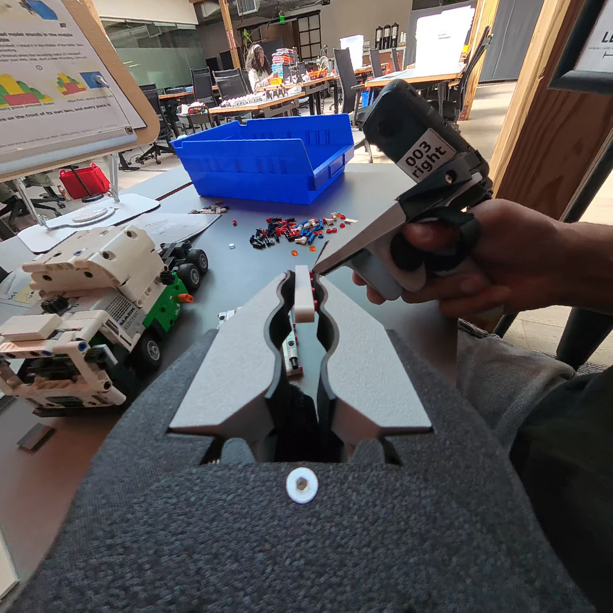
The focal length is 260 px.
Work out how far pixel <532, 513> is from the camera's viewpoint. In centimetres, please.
4.9 centimetres
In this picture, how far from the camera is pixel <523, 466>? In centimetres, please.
23.0 centimetres
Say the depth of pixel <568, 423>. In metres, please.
0.220 metres
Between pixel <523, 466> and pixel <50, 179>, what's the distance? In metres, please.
4.495 metres
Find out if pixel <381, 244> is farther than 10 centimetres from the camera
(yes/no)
yes
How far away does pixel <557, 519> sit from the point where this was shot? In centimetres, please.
17.6 centimetres
